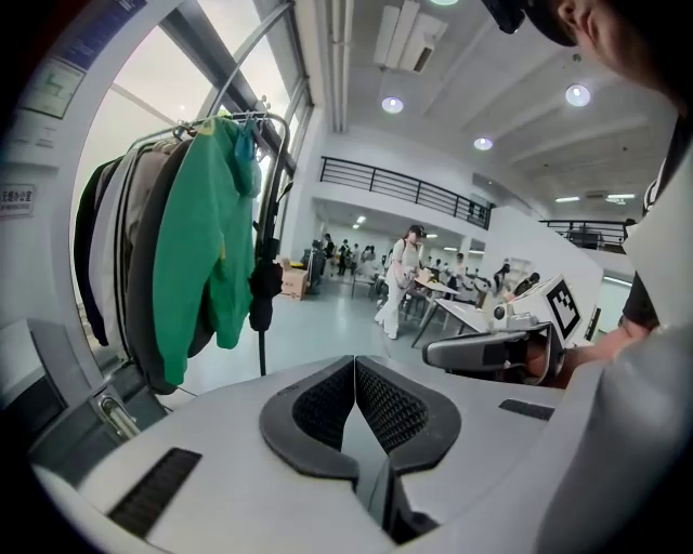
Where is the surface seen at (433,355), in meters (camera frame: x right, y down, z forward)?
(0.082, 0.076, 0.140)

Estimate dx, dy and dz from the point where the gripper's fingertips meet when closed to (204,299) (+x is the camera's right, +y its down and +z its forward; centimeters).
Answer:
(-38.5, 0.4, 23.2)

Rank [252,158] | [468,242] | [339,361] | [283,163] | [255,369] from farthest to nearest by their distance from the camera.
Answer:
1. [468,242]
2. [255,369]
3. [283,163]
4. [252,158]
5. [339,361]

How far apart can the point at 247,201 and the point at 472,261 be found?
21.355 ft

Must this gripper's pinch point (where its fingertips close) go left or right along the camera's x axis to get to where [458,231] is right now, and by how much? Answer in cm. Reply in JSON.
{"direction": "right", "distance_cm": 360.2}

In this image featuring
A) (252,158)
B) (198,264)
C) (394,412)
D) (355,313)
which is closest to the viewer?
(394,412)

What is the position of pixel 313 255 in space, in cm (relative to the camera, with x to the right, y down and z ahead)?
(-78.6, -46.4, 352.1)

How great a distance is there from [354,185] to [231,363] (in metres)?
4.914

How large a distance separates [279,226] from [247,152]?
11.080 feet

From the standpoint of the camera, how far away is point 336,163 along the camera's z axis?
13.973ft

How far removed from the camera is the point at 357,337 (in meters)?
2.085

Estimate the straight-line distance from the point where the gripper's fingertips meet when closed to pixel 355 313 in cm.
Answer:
279.1

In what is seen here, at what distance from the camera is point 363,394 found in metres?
0.092

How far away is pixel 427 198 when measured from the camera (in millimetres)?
4549

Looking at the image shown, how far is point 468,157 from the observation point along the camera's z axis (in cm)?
386.5

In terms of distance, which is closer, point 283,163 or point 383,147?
point 283,163

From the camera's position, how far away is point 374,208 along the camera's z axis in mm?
4541

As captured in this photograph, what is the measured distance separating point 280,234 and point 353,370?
388.3 cm

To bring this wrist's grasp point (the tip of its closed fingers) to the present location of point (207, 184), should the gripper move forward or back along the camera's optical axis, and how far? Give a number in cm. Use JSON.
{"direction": "forward", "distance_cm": 12.0}

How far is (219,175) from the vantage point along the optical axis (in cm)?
26.2

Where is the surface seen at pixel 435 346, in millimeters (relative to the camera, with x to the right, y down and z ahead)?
(84, 68, 142)

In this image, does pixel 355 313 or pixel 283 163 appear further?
pixel 355 313

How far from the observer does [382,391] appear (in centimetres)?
7.6

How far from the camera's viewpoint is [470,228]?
4.744 m

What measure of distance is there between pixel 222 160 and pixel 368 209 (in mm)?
4720

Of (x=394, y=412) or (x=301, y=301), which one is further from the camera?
(x=301, y=301)

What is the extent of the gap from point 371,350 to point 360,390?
6.388ft
